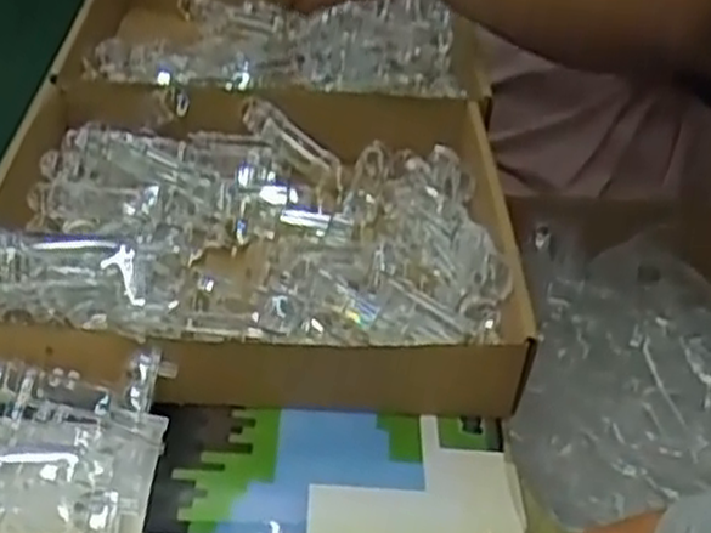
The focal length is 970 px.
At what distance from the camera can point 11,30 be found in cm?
143.7

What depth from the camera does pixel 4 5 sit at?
1425 mm

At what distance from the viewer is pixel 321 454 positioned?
19.45 inches

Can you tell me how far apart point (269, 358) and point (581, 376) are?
417mm

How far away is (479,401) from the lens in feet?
1.689

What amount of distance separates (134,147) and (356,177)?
155 mm

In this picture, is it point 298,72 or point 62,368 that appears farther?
point 298,72

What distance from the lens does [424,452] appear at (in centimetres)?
49.8

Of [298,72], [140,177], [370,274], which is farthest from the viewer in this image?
[298,72]

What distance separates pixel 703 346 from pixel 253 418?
1.490 ft

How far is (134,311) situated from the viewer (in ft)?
1.519

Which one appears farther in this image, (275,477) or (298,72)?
(298,72)

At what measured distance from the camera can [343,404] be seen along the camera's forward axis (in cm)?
51.4

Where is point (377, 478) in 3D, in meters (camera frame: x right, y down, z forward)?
(0.011, 0.106, 0.478)

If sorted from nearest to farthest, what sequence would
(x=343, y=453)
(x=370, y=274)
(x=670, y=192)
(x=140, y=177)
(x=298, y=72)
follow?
(x=343, y=453)
(x=370, y=274)
(x=140, y=177)
(x=298, y=72)
(x=670, y=192)

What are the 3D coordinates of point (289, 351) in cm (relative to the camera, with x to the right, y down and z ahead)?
(-3.3, 4.3, 48.4)

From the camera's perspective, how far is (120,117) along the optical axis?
0.699 metres

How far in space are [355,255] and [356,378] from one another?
0.330ft

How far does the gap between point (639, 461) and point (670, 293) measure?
18.6 cm

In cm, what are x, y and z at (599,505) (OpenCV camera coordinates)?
(18.6, 18.4, 74.9)

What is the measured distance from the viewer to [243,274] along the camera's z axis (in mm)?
597

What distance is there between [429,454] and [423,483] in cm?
2.2

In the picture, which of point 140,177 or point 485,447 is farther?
point 140,177
